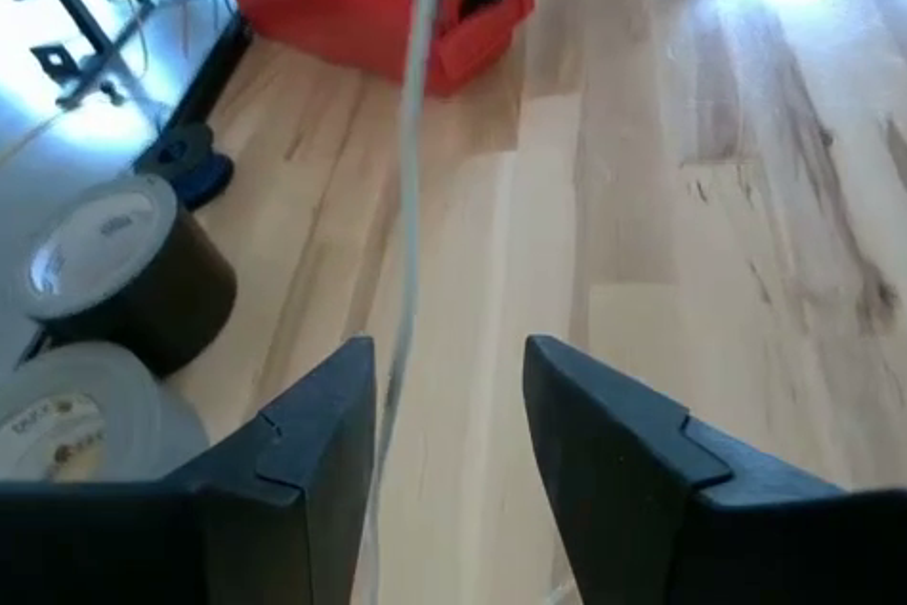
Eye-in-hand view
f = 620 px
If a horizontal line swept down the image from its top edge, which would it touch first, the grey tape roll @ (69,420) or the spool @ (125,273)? the spool
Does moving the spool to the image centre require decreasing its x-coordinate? no
